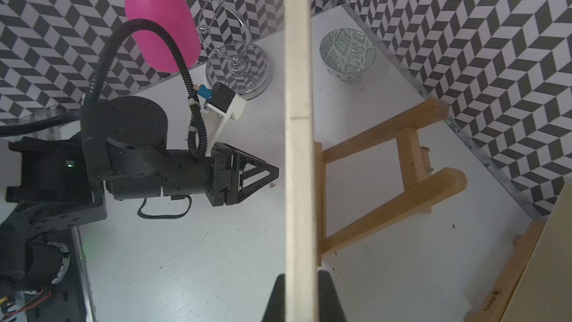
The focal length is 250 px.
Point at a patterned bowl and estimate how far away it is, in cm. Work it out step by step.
Location: (347, 50)
Edge pixels: (331, 31), (362, 72)
Span in pixels = √((362 − 331)² + (72 − 31)²) = 51 px
True span ≈ 11.8 cm
Depth = focal length × true span / span in pixels = 250 × 11.8 / 51 = 57.8 cm
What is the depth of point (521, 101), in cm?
38.1
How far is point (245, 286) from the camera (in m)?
0.388
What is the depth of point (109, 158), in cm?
23.4
